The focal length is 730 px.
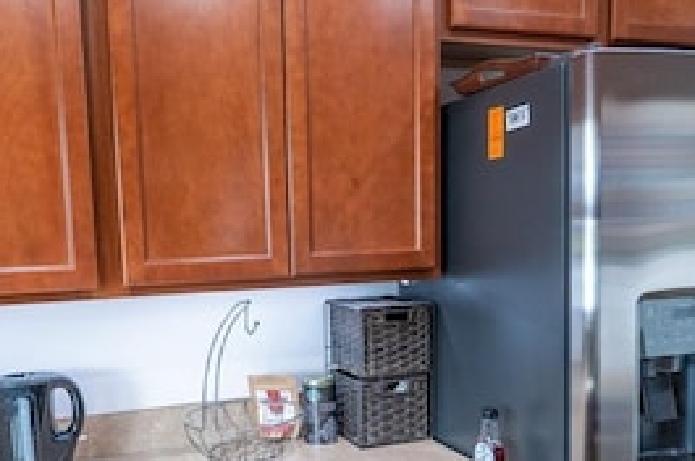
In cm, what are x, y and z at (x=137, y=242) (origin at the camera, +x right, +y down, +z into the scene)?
(-44, 3, 151)

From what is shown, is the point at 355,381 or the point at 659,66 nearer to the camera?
the point at 659,66

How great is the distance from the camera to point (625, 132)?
1.39 meters

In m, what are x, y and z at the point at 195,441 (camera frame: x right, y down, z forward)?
(-0.39, 0.55, 1.81)

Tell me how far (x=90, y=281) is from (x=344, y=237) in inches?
22.5

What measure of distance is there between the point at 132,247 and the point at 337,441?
2.46ft

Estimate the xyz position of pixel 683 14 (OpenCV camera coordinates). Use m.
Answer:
(0.84, -0.53, 2.01)

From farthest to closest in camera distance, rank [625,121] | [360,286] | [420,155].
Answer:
[360,286], [420,155], [625,121]

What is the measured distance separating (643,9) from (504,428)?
1.11 meters

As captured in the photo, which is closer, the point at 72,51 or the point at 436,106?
the point at 72,51

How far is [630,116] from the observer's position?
1.39 metres

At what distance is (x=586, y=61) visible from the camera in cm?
138

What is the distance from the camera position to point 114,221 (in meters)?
1.51

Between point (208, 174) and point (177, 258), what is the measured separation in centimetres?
19

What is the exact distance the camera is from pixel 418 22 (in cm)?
176

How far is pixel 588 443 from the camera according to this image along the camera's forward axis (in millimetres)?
1371

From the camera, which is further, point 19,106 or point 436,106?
point 436,106

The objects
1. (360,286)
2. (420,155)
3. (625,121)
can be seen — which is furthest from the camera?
(360,286)

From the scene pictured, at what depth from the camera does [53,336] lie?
174 centimetres

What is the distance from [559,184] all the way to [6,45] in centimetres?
108

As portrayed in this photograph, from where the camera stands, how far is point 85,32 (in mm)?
1505

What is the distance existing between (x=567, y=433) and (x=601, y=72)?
2.17 feet

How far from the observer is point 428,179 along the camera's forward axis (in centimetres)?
178
